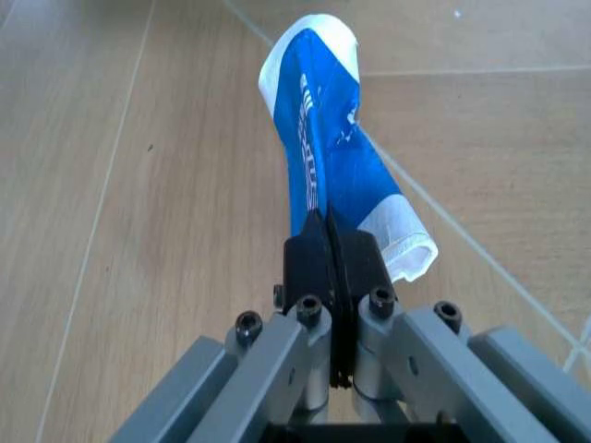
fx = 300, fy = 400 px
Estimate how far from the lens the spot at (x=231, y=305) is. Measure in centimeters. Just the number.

17.6

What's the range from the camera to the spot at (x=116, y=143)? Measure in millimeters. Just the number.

221

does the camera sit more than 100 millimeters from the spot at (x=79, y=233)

yes

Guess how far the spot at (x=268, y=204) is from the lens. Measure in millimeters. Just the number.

195

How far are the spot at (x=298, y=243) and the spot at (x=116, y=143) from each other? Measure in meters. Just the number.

0.181

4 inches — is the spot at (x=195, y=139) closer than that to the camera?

no

